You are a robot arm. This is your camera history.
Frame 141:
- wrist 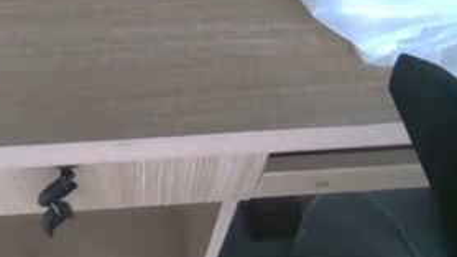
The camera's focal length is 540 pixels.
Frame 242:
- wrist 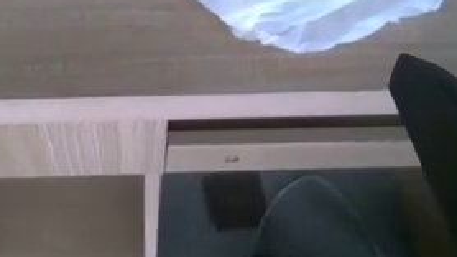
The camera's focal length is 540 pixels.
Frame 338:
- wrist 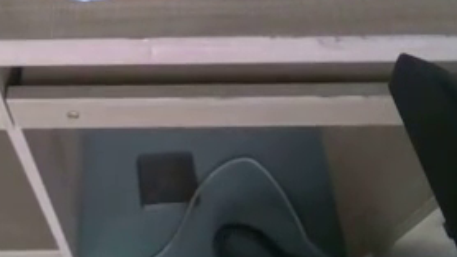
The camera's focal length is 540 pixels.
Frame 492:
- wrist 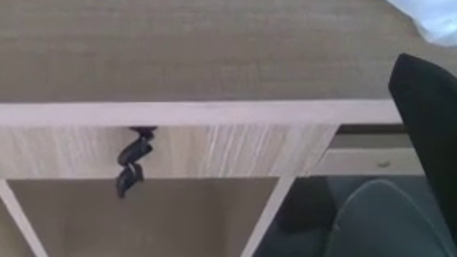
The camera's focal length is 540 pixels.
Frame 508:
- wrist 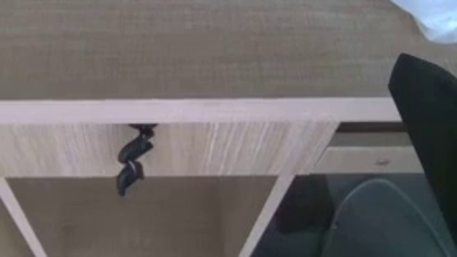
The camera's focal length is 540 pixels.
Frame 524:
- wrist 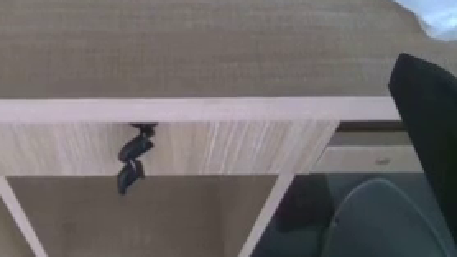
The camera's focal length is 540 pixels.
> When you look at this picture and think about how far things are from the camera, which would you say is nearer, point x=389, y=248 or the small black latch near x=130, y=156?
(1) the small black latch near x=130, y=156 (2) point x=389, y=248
1
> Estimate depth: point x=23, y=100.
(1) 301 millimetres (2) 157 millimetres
1
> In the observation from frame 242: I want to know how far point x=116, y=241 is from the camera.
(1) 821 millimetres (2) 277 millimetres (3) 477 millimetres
1
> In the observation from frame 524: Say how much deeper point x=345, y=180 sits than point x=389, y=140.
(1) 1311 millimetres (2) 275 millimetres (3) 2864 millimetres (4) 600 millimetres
4
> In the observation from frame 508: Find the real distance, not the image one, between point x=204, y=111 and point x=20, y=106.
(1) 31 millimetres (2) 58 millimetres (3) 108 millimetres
3
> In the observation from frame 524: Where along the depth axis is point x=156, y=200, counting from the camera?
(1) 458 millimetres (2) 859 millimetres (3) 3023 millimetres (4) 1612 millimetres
2
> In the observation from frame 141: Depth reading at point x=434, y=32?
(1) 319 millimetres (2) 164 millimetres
1
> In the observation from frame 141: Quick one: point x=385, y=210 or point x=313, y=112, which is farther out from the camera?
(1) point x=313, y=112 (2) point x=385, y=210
2
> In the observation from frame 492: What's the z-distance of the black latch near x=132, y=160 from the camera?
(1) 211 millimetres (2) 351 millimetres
2
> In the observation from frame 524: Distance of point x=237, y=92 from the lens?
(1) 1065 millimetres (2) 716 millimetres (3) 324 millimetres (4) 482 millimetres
3
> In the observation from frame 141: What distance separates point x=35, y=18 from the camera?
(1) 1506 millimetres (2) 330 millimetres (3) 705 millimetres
2
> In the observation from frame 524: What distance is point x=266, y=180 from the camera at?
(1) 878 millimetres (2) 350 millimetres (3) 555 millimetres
3
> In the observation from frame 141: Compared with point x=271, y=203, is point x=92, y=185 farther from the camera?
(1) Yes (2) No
2
